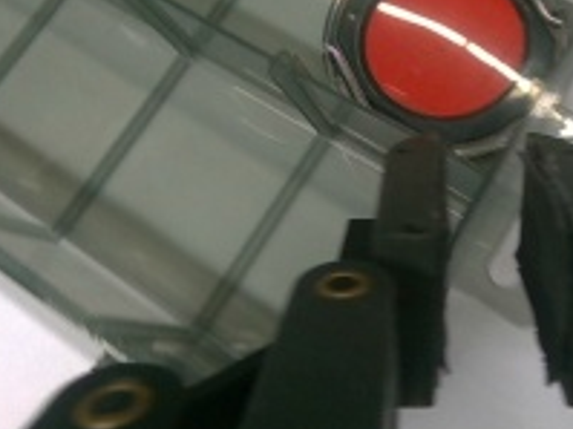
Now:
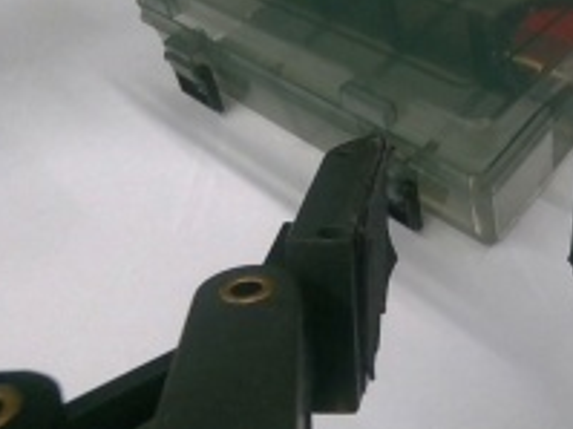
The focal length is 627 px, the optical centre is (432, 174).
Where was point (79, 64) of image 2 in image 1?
out of view
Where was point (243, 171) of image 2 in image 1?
out of view
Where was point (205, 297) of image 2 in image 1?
on the gripper
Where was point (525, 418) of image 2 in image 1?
out of view
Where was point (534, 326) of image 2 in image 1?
out of view
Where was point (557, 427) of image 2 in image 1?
out of view
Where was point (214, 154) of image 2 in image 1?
out of view
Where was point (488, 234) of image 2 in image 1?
out of view
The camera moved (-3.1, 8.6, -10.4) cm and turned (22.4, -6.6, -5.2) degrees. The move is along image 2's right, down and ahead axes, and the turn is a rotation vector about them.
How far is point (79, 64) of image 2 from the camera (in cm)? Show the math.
Match in image 1: out of view, so can't triangulate
Depth by eye: about 32.5 cm
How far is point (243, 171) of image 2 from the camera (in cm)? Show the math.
Match in image 1: out of view, so can't triangulate
Depth by eye: about 25.8 cm
